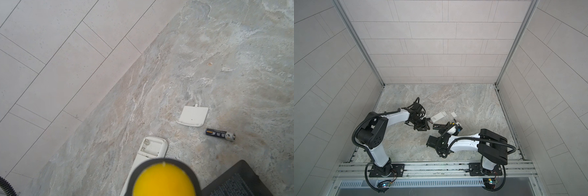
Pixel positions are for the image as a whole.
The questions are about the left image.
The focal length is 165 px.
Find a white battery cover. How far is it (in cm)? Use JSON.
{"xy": [193, 116], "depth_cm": 27.4}
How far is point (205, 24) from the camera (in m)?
0.406
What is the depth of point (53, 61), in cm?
52.9
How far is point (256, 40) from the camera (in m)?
0.274
